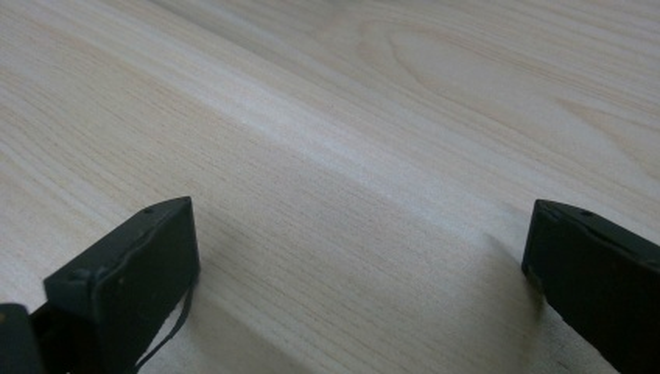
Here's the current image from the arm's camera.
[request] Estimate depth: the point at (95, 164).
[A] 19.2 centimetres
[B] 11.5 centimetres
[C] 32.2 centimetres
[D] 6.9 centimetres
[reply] B
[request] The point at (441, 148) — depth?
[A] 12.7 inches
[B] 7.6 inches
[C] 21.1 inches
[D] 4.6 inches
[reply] D
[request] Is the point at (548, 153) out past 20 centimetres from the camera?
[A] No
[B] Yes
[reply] A
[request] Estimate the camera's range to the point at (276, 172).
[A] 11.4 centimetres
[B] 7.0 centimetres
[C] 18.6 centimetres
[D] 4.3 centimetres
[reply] A
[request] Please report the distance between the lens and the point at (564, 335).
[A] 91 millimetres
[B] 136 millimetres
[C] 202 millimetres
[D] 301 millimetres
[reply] A
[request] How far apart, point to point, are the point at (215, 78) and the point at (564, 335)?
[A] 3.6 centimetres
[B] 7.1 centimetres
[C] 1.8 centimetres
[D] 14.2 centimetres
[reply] D
